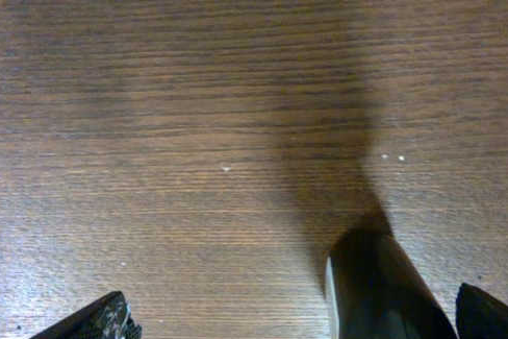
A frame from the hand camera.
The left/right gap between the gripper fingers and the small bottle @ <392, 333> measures 3.0 centimeters right.
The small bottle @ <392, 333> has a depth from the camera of 8.6 centimeters.
